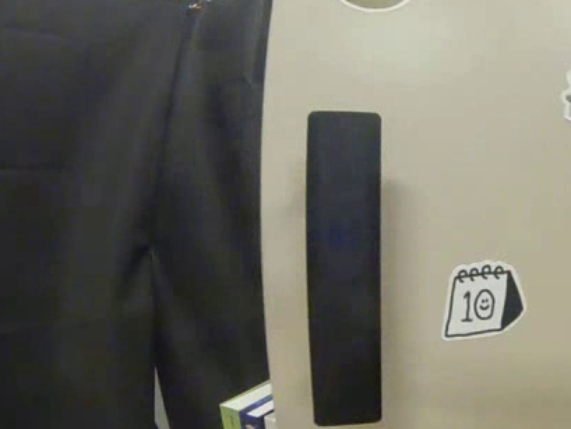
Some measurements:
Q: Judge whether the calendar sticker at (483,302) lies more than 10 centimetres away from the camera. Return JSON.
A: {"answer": true}
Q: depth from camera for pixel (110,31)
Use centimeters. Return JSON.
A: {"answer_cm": 117.2}
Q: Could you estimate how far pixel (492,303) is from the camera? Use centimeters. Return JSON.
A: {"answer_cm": 20.5}
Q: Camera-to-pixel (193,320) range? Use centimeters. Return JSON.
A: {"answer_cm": 105.0}
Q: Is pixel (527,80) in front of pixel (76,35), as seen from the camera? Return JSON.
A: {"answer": true}
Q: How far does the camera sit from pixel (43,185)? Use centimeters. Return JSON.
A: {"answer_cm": 100.9}
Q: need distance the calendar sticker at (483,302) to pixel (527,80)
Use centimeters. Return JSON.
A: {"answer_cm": 13.8}
